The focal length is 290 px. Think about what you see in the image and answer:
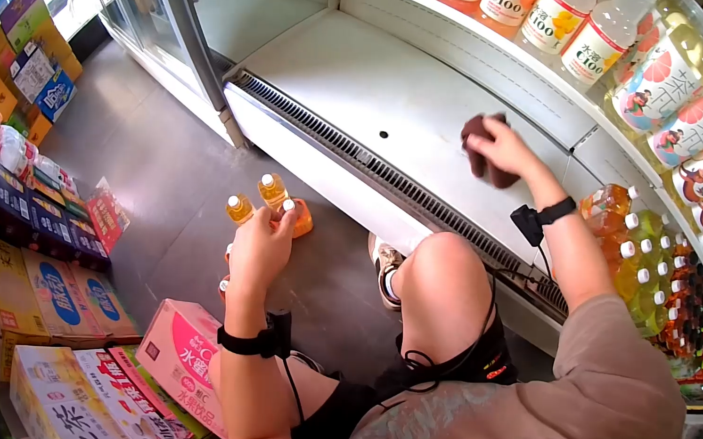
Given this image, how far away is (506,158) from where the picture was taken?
16.04 inches

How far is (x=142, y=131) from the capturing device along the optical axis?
42.61 inches

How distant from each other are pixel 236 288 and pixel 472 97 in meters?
0.76

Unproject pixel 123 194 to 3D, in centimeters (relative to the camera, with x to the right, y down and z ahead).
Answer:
(-105.7, -9.9, 102.1)

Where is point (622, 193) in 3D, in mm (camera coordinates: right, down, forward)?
(660, -57, 475)

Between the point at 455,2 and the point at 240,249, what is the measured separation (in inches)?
17.29

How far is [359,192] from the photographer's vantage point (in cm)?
86.9

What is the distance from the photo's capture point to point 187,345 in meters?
0.64

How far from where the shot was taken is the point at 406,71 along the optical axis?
0.74 metres

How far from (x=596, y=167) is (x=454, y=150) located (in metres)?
0.52

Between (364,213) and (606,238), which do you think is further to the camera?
(364,213)

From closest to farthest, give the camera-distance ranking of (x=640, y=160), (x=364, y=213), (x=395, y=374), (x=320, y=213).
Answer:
(x=640, y=160) → (x=395, y=374) → (x=364, y=213) → (x=320, y=213)

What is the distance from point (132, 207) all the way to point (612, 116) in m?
1.52

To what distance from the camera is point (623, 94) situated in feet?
0.72

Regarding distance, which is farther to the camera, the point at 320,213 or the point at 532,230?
the point at 320,213

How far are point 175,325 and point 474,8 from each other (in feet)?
3.09

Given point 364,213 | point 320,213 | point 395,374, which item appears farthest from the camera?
point 320,213

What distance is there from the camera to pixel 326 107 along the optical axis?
0.69 metres

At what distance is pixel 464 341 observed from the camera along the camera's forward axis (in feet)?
1.37

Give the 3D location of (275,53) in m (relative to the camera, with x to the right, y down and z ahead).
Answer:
(-0.236, -0.483, 0.734)

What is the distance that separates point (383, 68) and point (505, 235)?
0.56 m

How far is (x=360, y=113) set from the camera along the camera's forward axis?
0.69 meters

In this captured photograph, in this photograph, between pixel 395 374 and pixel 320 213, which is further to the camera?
pixel 320 213
